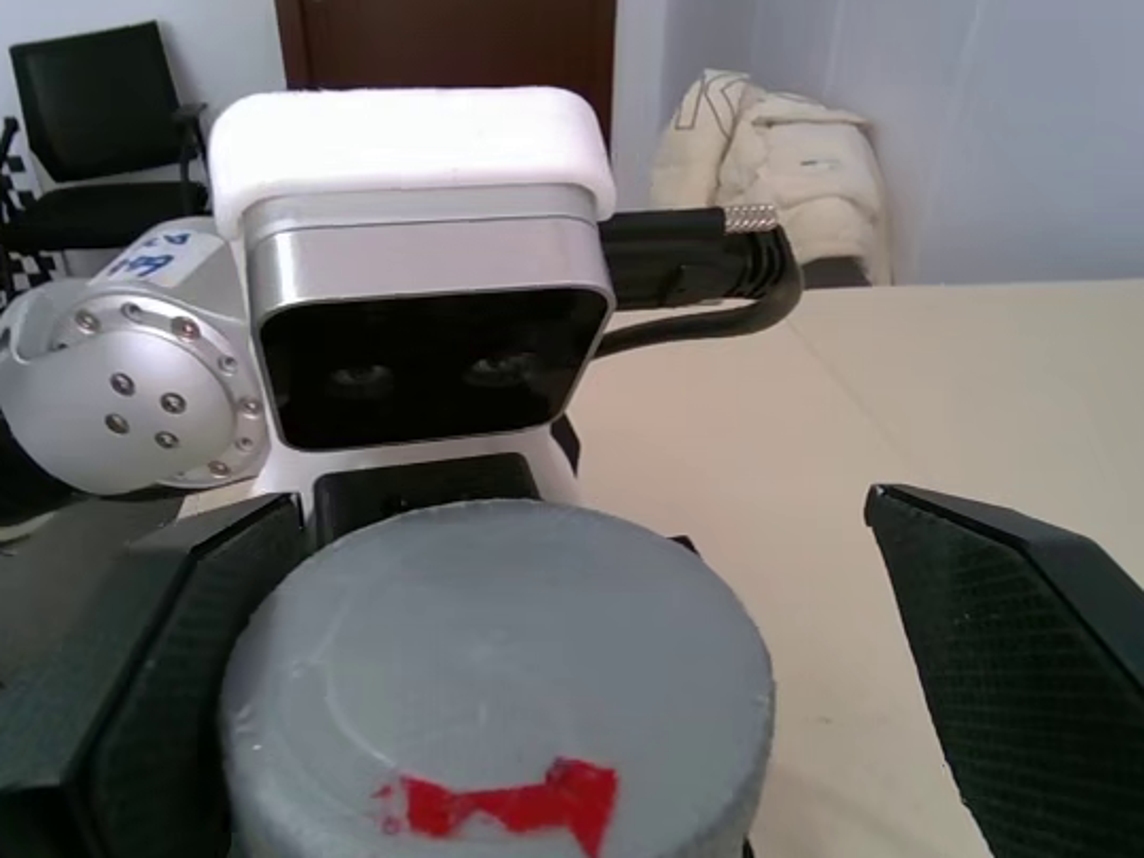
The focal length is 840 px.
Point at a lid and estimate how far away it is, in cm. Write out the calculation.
Location: (497, 712)
Edge pixels: (223, 734), (771, 734)
Size in the image = 771 - 223 = 548 px
Actual size ~ 4.4 cm
Depth = focal length * actual size / size in the image = 840 * 4.4 / 548 = 6.7 cm
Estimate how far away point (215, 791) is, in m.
0.070
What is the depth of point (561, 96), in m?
0.096
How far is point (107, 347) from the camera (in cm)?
18.9
